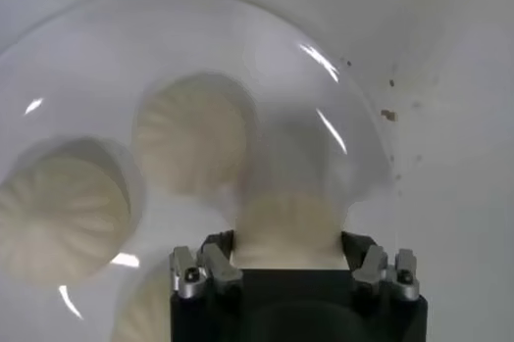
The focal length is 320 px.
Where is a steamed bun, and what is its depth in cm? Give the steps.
Pixel: (58, 229)
Edge pixels: (25, 170), (88, 274)
Apparent size = sqrt((88 - 25)**2 + (274 - 170)**2) = 122 px
Real size ~ 7.4 cm
Distance from the camera = focal length * real size / apparent size = 320 * 7.4 / 122 = 19.4 cm
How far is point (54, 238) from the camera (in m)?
0.187
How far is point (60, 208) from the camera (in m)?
0.191
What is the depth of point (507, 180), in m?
0.313
